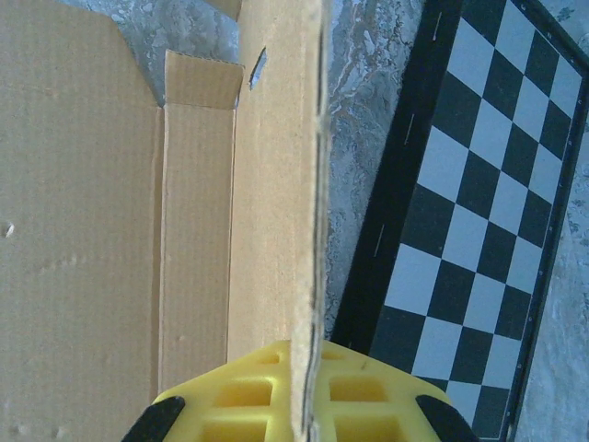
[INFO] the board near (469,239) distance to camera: 25.6 centimeters
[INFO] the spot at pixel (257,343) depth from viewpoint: 13.6 centimeters
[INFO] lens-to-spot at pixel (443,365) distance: 24.9 centimeters
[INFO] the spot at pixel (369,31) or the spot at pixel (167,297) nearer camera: The spot at pixel (167,297)
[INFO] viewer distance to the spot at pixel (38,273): 15.9 centimeters
